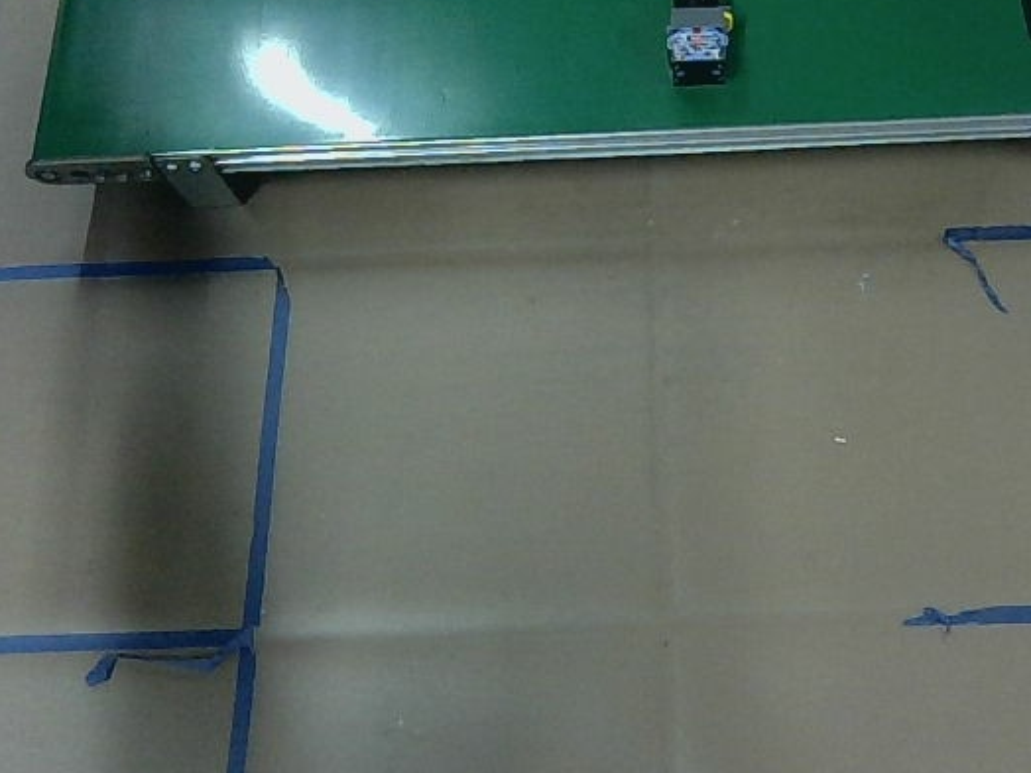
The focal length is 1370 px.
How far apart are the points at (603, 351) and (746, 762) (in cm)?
25.8
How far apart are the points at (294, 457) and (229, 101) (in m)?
0.23
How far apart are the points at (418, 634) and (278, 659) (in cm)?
8.2
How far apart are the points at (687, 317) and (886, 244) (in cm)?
13.6
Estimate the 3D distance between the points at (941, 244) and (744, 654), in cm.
28.6
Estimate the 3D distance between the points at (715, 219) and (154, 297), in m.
0.37
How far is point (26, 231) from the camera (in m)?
0.91
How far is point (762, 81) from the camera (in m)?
0.85
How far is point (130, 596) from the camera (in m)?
0.81
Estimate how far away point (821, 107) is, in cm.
83.8
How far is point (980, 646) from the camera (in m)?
0.77
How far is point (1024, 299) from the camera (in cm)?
86.1
